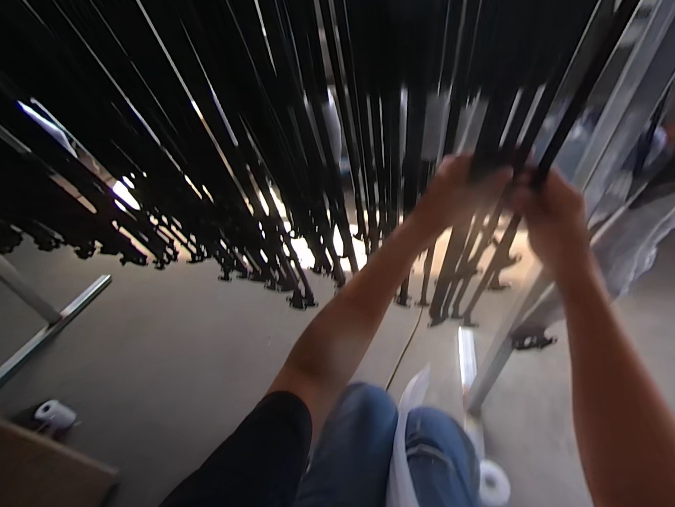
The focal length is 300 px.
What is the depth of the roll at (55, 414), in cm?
94.9
